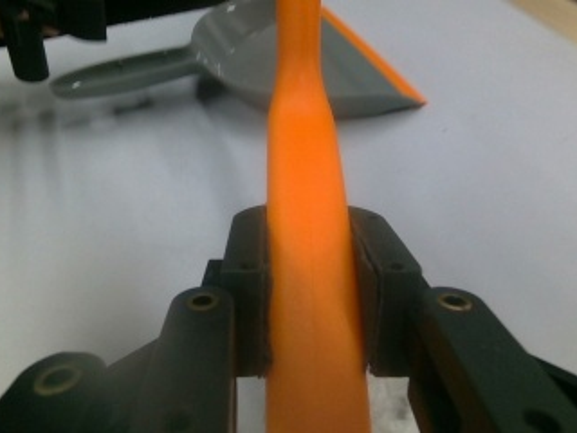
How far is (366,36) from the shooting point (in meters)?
0.36

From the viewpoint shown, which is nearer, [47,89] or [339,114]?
[339,114]

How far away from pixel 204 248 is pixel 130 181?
0.08 meters

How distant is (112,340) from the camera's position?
7.44 inches

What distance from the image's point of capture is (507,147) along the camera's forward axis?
10.44 inches

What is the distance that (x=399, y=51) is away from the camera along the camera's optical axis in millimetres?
346

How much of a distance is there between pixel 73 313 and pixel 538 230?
0.26 metres

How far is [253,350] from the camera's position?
0.08 metres

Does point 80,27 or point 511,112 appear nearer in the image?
point 80,27

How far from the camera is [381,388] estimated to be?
17.3 cm

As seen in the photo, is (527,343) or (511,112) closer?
(527,343)

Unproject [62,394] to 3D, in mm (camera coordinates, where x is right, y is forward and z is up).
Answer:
(-31, 52, -24)

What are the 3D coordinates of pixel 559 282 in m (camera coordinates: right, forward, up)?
(0.136, 0.202, -0.033)

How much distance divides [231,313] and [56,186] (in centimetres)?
24.3

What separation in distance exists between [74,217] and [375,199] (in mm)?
187

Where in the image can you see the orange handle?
(307,208)

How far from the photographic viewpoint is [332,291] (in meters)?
0.08

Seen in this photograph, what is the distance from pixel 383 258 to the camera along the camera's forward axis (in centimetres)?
8.0
